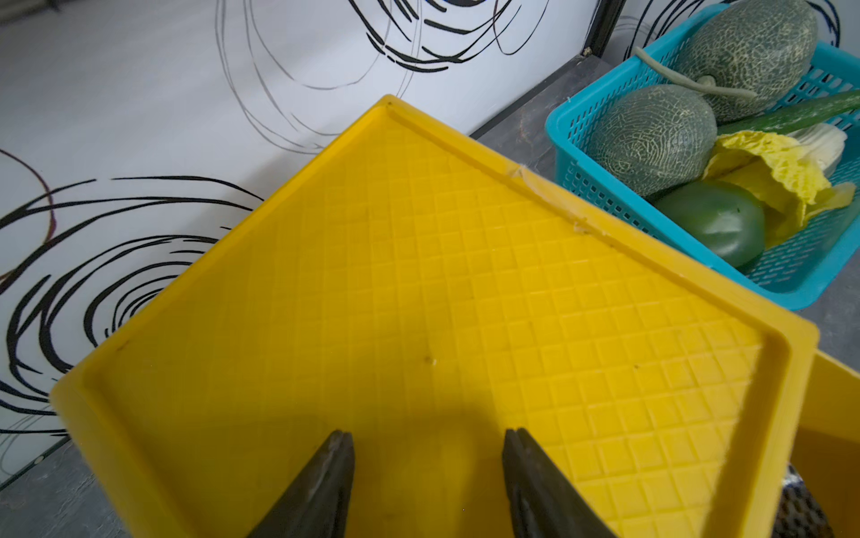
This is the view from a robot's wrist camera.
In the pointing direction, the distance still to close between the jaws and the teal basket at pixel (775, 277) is 16.9 centimeters.
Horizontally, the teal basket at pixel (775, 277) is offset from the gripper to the right.
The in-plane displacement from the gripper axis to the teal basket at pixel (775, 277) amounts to 30.5 centimeters right and 3.4 centimeters down.
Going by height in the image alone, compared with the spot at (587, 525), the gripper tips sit higher.
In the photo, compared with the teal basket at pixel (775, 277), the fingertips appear lower.
